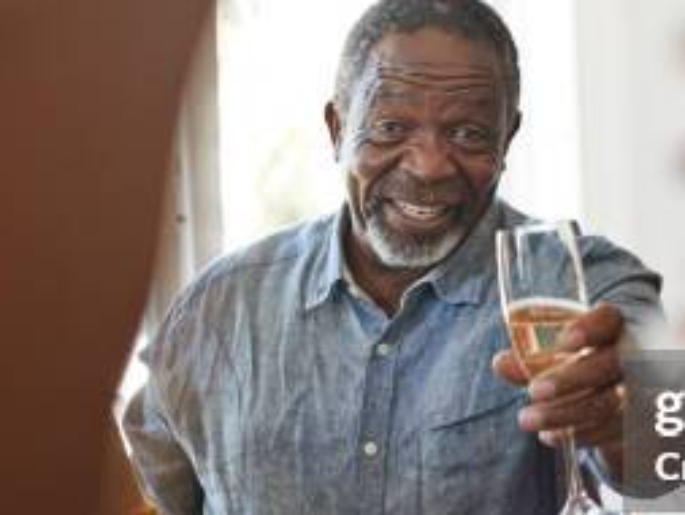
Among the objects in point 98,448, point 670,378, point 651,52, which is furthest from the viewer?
point 651,52

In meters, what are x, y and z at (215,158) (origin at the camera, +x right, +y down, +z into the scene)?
(-0.28, -0.22, 3.63)

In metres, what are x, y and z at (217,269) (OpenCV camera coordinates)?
(-0.14, 0.01, 1.80)

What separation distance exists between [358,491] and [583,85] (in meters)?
2.09

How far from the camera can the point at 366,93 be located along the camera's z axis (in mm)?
1716

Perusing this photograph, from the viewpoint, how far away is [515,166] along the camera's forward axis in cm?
383

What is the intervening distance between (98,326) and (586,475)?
1424mm

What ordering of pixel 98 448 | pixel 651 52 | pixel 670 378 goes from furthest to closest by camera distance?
pixel 651 52, pixel 670 378, pixel 98 448

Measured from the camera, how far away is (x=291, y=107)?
147 inches

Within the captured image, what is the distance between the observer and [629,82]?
11.5 ft

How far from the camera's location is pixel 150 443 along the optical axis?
1.71 metres

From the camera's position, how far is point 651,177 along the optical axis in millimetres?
3523

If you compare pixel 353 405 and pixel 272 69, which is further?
pixel 272 69

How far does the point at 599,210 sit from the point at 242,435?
6.74 ft

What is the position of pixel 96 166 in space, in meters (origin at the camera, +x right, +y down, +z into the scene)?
(-0.04, -0.02, 0.28)

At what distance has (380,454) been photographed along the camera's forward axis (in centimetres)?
162

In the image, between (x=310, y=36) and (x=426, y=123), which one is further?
(x=310, y=36)

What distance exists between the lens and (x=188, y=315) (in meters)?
1.75

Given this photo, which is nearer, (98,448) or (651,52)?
(98,448)

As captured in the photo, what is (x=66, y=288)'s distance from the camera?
287 mm

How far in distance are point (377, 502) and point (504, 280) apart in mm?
277

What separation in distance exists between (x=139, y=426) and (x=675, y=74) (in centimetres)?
200

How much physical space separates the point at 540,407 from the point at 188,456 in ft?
1.49
